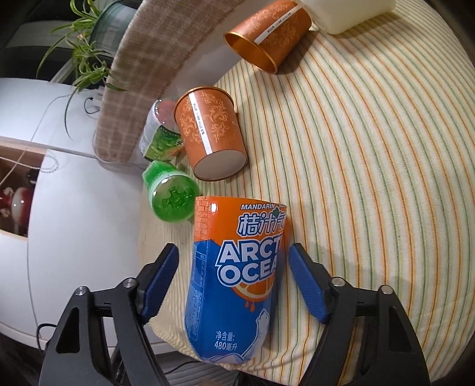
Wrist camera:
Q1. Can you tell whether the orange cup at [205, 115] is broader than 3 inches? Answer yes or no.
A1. no

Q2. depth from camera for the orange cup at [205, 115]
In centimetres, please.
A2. 15.5 centimetres

